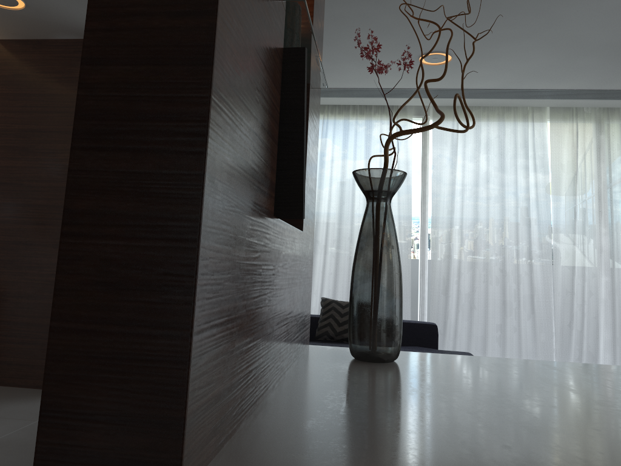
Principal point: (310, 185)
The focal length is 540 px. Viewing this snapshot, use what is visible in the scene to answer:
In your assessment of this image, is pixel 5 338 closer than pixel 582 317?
Yes

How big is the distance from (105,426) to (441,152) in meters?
5.12

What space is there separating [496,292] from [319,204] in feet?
6.15

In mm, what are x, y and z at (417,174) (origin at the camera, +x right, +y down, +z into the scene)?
(1084, -109, 5423)

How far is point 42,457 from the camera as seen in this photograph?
376 mm

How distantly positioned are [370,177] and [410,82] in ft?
3.08

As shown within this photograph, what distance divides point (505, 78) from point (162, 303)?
4.55 meters

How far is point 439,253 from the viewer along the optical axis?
16.9 ft

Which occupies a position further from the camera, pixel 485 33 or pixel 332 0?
pixel 485 33

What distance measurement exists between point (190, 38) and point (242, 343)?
0.29 m

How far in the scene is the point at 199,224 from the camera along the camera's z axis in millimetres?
390

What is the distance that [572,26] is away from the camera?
3500 millimetres

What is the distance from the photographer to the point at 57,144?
13.0 ft

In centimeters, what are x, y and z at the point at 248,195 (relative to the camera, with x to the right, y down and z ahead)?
(-6, 1, 53)

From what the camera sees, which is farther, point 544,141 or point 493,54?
point 544,141

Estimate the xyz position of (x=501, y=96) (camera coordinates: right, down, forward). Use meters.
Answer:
(1.75, -0.81, 4.90)

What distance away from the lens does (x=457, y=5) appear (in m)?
3.30

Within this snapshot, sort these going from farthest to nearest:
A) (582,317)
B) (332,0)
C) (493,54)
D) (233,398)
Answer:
(582,317)
(493,54)
(332,0)
(233,398)

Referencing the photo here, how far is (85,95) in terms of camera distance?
0.42 meters

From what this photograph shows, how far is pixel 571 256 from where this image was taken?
4.94 m

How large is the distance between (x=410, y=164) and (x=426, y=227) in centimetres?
65

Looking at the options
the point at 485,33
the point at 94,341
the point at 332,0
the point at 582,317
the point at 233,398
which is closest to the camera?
the point at 94,341

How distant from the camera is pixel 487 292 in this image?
5.00 m
